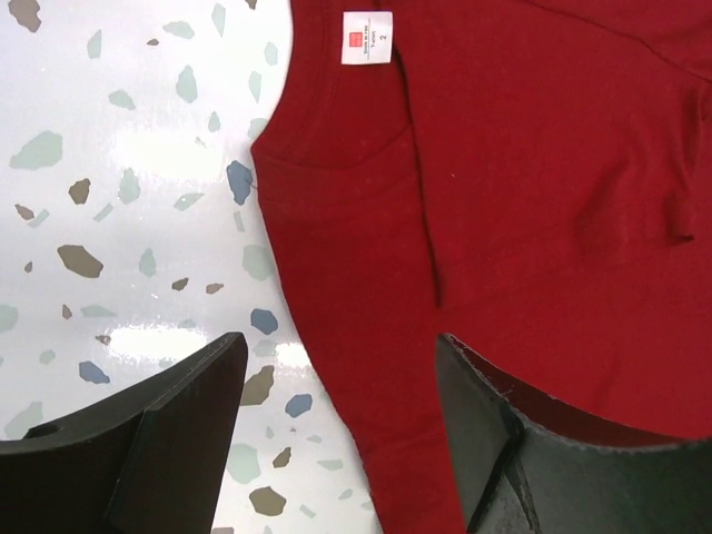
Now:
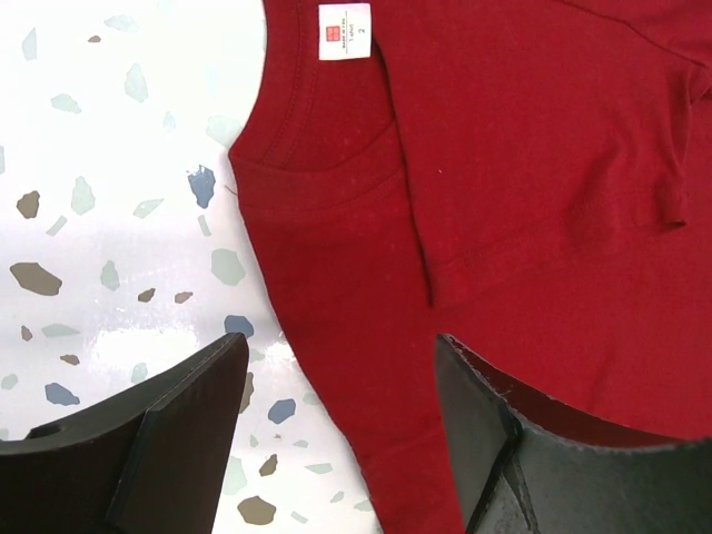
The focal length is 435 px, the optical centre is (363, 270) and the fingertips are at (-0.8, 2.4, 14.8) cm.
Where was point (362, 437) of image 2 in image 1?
[365, 432]
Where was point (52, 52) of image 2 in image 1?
[114, 52]
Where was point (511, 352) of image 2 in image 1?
[516, 355]
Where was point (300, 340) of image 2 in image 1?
[311, 336]
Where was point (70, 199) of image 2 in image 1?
[118, 189]
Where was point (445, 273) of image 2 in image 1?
[454, 274]
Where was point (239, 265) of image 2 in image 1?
[268, 261]
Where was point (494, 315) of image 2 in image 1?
[500, 318]
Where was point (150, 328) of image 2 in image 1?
[181, 316]
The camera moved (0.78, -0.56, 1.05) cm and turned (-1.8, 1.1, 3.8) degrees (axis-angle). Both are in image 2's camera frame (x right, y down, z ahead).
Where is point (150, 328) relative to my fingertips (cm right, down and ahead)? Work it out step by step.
In image 1: (181, 316)
Lens distortion: small
Corrected for the turn = (181, 316) rotated by (1.8, -1.1, -3.8) degrees = (175, 315)
Shift in x = 175 - 150 = 25 px
Pixels from centre = 175 - 363 = -188 px
Depth = (focal length * move right - pixels from centre * move ahead) / shift = (435 * 0.78 - (-188) * 1.05) / 25 = (339.3 - (-197.4)) / 25 = 536.7 / 25 = 21.5 cm
Right of the camera = (x - centre x) * depth / focal length = (150 - 363) * 21.5 / 435 = -10.5 cm
Down from the camera = (y - centre y) * depth / focal length = (328 - 270) * 21.5 / 435 = 2.9 cm
Offset = (right, down, depth) - fingertips = (-10.5, 2.9, 21.5) - (-0.8, 2.4, 14.8) = (-9.7, 0.5, 6.7) cm
Is that point where the fingertips would close? no
